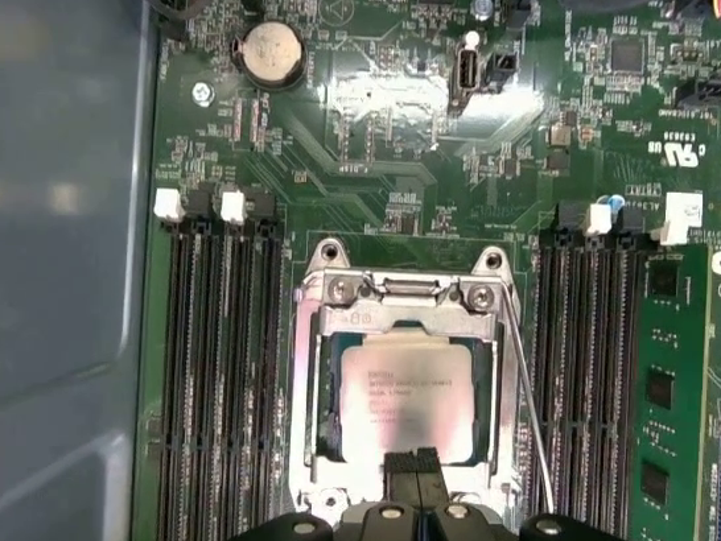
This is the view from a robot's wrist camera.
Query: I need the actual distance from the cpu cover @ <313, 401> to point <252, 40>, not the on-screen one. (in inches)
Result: 4.8 inches or so.
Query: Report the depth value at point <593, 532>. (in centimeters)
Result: Roughly 10.2 centimeters from the viewpoint.
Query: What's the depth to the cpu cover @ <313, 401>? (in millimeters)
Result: I'd estimate 176 millimeters.
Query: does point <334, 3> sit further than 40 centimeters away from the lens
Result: No
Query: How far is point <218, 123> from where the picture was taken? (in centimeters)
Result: Close to 18.1 centimeters.
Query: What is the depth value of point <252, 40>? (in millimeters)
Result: About 175 millimeters.
